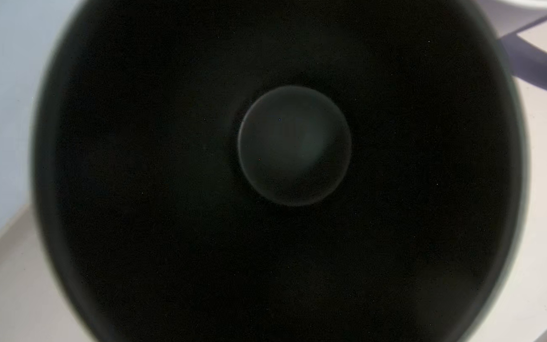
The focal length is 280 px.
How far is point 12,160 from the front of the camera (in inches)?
6.50

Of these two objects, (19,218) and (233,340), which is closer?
(233,340)

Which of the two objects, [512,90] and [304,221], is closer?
[512,90]

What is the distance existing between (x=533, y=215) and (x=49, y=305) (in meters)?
0.275

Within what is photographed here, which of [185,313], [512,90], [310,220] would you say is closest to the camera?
[512,90]

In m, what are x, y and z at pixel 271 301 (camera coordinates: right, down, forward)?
(0.000, 0.039, 0.091)

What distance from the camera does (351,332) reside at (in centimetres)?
7.3

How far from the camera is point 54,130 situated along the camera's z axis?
5.6 centimetres

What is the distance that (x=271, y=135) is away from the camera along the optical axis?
0.476ft

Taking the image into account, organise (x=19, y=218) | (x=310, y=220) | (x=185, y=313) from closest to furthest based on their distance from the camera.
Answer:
(x=185, y=313), (x=310, y=220), (x=19, y=218)

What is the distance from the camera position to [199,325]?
74mm

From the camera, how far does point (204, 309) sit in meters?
0.078

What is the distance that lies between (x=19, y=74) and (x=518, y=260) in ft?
0.936

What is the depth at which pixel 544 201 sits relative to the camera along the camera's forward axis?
14.1 centimetres

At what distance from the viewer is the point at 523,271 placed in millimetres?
149

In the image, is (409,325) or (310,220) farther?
(310,220)

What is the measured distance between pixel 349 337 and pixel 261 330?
0.024 metres

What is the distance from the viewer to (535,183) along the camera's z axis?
0.140 metres

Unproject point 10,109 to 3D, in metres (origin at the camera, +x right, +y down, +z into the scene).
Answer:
(-0.127, -0.029, 0.161)

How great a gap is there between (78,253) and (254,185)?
0.095m

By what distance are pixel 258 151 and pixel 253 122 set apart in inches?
0.53

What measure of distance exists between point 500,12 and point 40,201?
4.04 inches

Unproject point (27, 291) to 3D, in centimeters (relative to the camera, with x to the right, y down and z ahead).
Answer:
(-12.7, 5.9, 17.3)
